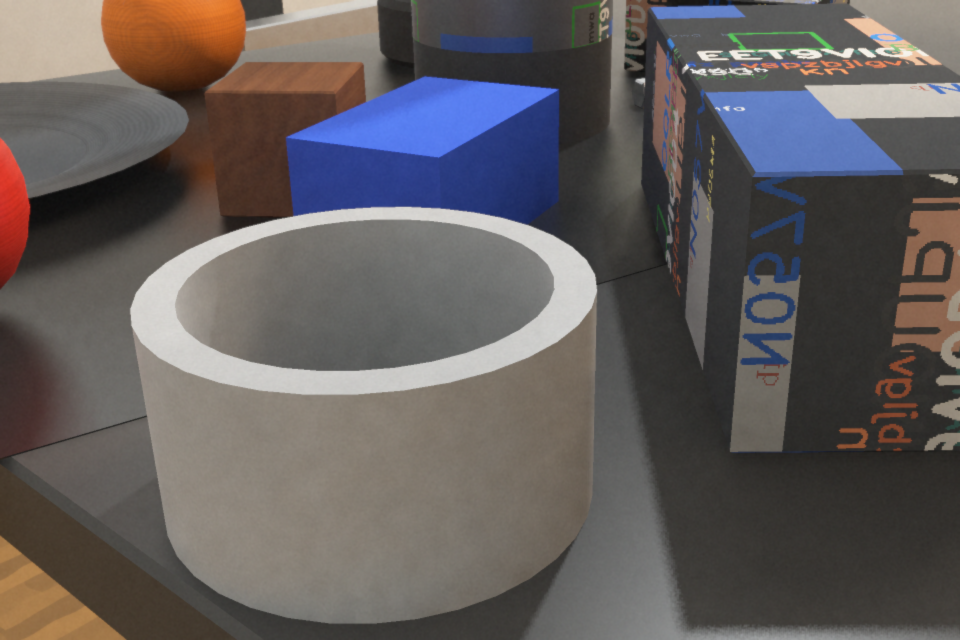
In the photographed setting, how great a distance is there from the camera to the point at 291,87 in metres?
0.391

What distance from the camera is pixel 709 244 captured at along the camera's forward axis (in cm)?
28.0

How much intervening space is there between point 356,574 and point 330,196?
0.173m

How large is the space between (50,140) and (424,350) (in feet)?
0.945

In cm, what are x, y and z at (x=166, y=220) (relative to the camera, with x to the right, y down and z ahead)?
(-11.3, -3.6, 40.7)

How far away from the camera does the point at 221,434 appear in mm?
198

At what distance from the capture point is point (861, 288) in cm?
23.9

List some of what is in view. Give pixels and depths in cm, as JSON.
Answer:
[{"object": "box", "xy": [809, 222], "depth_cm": 23.3}, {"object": "cube", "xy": [264, 123], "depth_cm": 39.2}]

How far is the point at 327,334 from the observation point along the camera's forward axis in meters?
0.274

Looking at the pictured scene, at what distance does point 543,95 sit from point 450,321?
0.146 meters

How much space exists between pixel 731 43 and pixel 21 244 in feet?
0.712

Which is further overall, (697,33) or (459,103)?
(459,103)

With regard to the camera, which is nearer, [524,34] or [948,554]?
[948,554]

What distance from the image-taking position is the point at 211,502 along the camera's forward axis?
207mm

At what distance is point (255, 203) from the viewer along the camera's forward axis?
1.329 ft

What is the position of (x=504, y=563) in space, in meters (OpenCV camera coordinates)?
(0.005, 0.046, 0.213)

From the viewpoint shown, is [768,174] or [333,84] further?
[333,84]

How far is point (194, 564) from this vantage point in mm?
220
